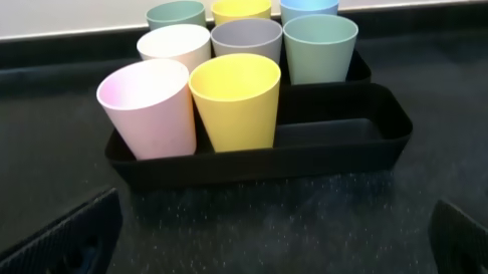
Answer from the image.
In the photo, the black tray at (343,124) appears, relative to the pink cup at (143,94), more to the right.
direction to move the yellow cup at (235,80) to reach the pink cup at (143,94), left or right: left
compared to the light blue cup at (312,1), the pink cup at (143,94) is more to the left in this shot.
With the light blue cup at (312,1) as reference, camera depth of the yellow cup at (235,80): closer.
